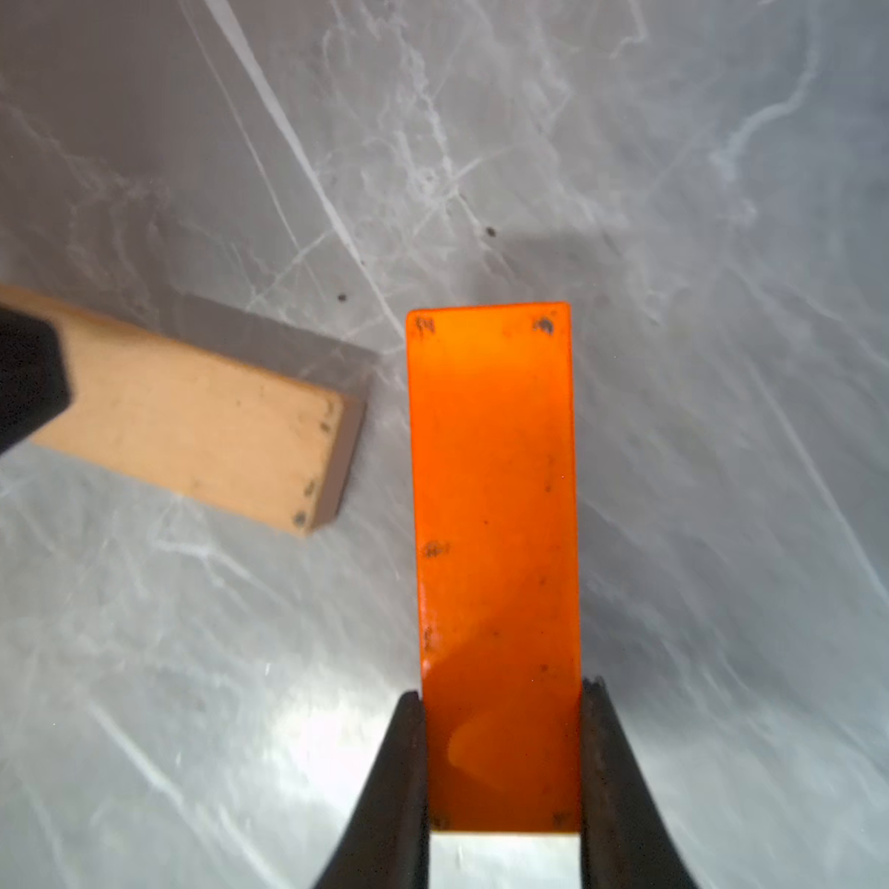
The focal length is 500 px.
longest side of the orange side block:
8.4 cm.
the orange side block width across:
2.8 cm.
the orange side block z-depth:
8.5 cm.
